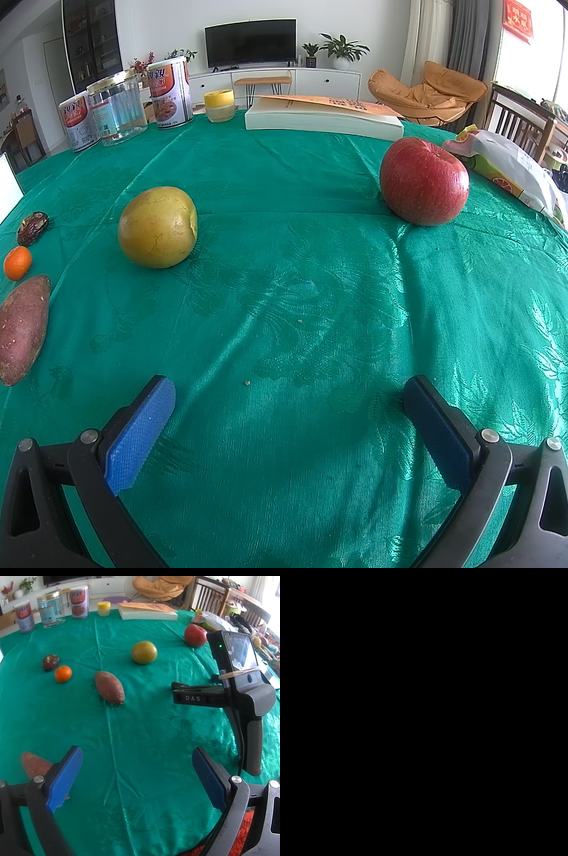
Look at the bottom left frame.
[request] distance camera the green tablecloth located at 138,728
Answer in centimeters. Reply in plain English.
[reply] Along the camera's viewing axis, the green tablecloth located at 138,728 is 22.7 centimeters out.
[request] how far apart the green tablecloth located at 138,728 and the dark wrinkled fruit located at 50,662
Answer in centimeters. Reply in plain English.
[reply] Measured in 3D, the distance from the green tablecloth located at 138,728 to the dark wrinkled fruit located at 50,662 is 23.4 centimeters.
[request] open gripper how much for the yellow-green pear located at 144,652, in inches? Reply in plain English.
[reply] The estimated width of the yellow-green pear located at 144,652 is 2.1 inches.
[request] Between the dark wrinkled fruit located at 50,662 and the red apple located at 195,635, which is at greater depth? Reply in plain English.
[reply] For the dark wrinkled fruit located at 50,662 versus the red apple located at 195,635, the deeper object is the red apple.
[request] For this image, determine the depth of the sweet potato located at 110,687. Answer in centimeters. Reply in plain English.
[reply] In this image, the depth of the sweet potato located at 110,687 is roughly 22.6 centimeters.
